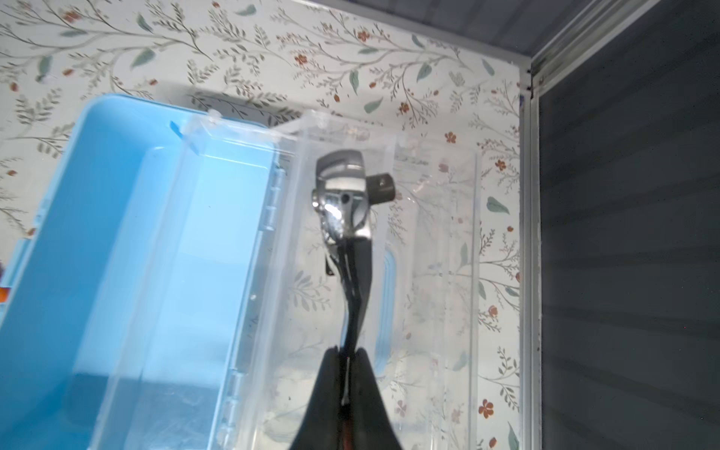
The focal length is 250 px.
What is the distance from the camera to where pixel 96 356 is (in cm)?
22.2

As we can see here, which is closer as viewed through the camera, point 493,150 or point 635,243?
point 635,243

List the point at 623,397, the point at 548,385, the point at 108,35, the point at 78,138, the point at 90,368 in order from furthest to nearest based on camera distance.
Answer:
the point at 548,385
the point at 108,35
the point at 623,397
the point at 90,368
the point at 78,138

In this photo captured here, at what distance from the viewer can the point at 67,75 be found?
0.274 meters

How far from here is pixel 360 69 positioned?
0.328m

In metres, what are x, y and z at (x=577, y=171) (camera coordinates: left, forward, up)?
(-0.303, 0.330, 0.060)

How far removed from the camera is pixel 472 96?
0.344 meters

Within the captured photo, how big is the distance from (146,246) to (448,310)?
319 mm

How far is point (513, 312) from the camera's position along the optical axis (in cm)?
29.0

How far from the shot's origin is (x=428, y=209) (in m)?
0.302

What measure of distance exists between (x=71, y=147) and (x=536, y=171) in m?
0.536

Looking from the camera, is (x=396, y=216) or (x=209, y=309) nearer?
(x=209, y=309)

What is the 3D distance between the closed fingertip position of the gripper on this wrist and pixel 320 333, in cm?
17.5

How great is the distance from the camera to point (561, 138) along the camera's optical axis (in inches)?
14.28

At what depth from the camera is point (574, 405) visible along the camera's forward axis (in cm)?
28.4

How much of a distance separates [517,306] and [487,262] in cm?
5.7

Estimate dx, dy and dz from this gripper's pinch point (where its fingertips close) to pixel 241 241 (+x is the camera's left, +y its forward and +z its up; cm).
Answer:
(10.8, 16.7, 3.0)

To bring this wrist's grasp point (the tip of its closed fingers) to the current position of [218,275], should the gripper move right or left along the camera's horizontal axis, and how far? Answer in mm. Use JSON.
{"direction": "left", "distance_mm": 126}

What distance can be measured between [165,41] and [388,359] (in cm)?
42.2

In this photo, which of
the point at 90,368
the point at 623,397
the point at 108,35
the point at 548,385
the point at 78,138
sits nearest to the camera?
the point at 78,138

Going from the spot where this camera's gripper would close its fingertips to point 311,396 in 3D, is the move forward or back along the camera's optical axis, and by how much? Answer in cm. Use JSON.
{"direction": "back", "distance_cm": 2.5}

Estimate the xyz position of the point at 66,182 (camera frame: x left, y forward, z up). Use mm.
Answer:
(212, 190, 26)

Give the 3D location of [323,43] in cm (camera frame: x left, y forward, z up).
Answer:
(3.1, 32.8, 21.4)

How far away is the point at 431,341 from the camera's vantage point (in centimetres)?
27.1

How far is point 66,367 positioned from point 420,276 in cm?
32.9

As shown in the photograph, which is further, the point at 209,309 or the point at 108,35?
the point at 108,35
